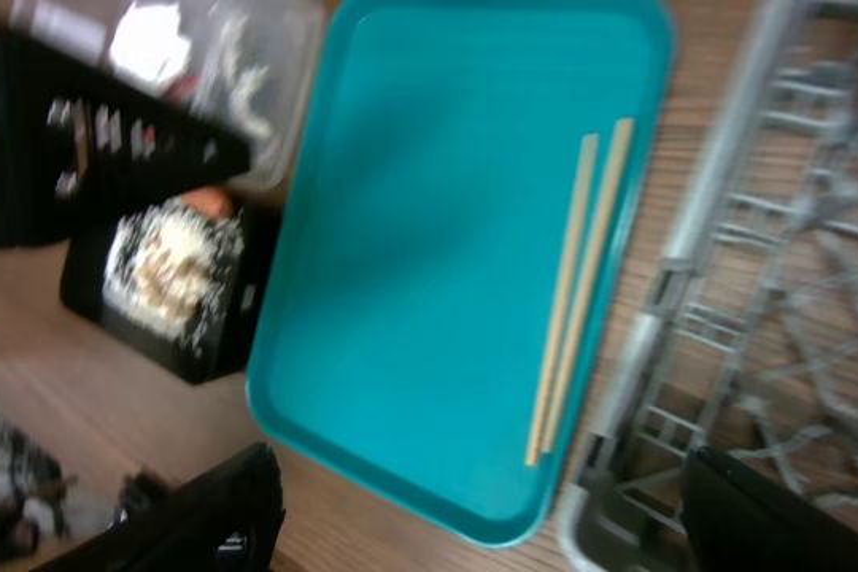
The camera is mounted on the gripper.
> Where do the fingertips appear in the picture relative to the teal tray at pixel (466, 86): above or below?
below
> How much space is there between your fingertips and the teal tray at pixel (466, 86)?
14.7 inches
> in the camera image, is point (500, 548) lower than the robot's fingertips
yes
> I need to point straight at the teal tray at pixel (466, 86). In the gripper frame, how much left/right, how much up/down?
0.6 inches left, then 1.7 inches up
